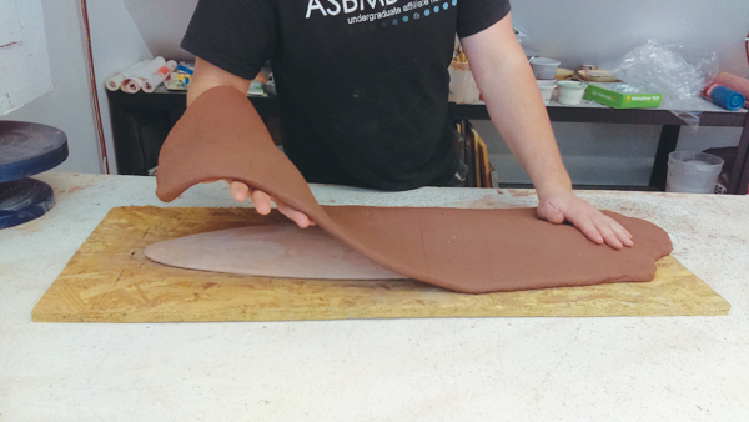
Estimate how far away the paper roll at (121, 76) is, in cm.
222.5
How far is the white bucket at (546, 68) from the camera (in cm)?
243.6
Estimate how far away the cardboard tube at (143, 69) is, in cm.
237.7
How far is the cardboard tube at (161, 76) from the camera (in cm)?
238.5
